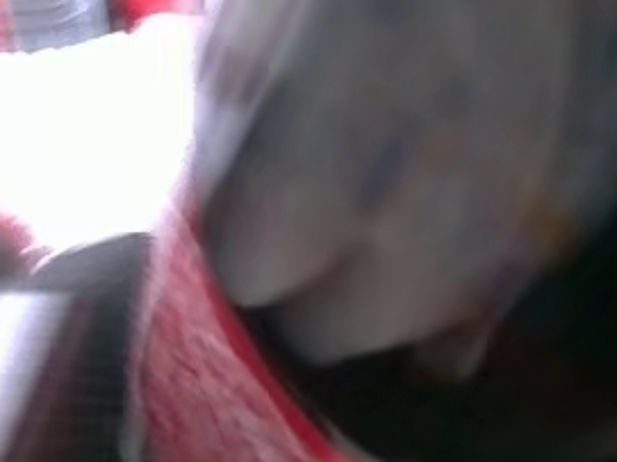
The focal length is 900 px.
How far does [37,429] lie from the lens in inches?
2.57

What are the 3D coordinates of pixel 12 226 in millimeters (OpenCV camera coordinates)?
(-40, -1, 125)

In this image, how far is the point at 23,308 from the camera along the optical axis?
78 mm

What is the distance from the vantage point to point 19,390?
67 millimetres

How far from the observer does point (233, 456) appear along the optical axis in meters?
0.064

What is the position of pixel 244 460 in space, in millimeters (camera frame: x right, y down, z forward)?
(-4, 16, 63)

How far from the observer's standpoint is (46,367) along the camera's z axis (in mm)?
70

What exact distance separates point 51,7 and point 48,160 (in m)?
0.029

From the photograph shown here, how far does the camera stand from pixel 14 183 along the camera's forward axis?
5.06 inches

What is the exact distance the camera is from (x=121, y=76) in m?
0.145

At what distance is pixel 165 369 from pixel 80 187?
0.219ft

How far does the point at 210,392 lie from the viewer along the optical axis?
64mm

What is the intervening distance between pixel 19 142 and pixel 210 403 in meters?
0.082

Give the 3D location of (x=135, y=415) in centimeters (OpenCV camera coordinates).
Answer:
(-1.5, 1.6, 7.9)

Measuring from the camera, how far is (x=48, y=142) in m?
0.134
